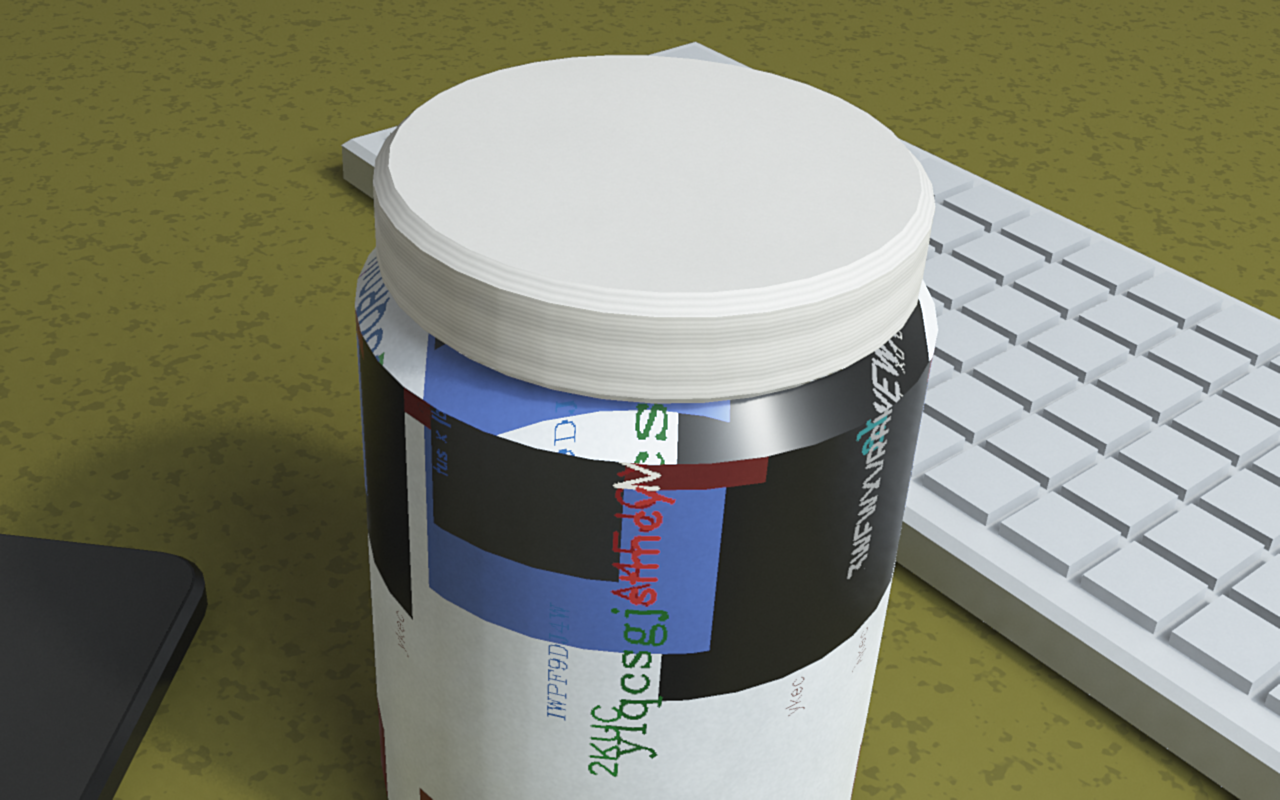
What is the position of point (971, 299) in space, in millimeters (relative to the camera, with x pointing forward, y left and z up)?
(375, -78, 24)

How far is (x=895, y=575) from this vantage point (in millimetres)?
313

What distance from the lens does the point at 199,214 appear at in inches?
16.55

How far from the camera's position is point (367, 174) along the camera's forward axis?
0.426 metres

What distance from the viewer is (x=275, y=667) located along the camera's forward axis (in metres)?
0.283

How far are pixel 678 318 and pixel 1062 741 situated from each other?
0.141 meters

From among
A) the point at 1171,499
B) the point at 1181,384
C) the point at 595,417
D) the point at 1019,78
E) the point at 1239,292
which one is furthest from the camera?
the point at 1019,78

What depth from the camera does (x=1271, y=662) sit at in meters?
0.273

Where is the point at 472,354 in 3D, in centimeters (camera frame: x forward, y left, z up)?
(18.7, 2.0, 0.5)

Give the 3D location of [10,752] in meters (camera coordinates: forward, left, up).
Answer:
(0.253, 0.100, -0.056)

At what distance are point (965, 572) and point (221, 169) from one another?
0.813 feet

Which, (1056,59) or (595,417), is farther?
(1056,59)

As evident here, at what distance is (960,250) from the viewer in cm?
39.0

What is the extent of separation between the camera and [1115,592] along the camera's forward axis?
0.286 metres

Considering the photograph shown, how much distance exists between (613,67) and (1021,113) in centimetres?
30.4

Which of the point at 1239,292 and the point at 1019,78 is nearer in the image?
the point at 1239,292

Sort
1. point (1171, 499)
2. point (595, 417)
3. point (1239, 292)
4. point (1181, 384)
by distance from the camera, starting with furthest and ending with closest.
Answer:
point (1239, 292), point (1181, 384), point (1171, 499), point (595, 417)

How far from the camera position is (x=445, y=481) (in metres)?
0.196

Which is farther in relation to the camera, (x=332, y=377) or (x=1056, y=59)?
(x=1056, y=59)

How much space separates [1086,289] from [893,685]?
13.3cm

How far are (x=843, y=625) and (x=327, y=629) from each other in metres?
0.116

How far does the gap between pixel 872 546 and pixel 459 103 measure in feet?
0.267

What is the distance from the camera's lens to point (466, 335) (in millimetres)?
186
